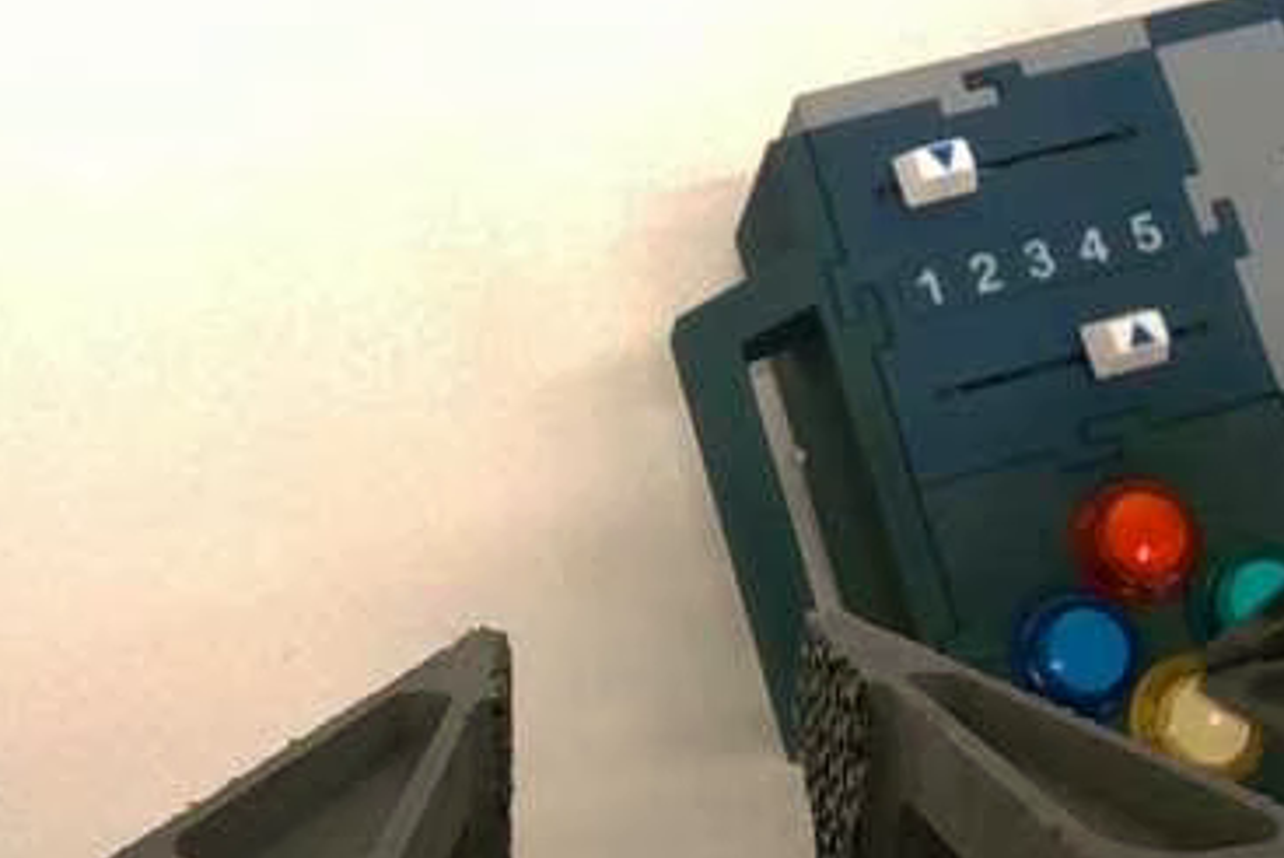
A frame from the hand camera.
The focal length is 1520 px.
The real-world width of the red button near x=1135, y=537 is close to 29 mm.
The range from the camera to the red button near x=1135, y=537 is 368 mm.
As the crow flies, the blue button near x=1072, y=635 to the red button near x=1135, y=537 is 29 mm.
